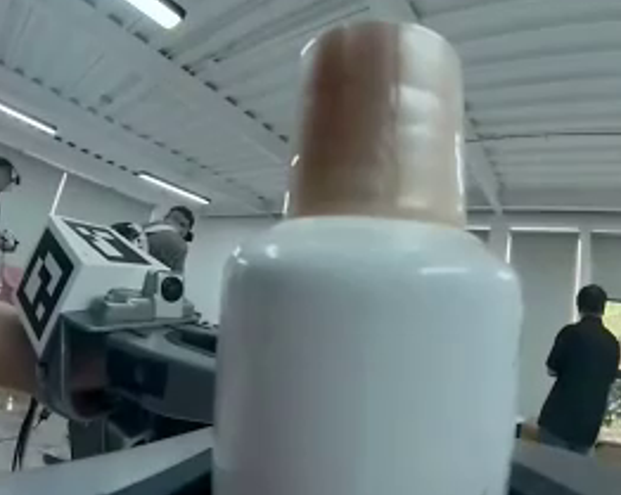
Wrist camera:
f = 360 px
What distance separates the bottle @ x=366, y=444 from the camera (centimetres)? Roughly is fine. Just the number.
5
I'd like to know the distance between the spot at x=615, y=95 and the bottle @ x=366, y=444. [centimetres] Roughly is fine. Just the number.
311
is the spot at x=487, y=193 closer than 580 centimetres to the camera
Yes
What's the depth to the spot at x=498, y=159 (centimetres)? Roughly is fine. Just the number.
334
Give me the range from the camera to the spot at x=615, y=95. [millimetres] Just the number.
1974
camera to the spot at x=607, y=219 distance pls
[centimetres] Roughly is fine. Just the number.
329
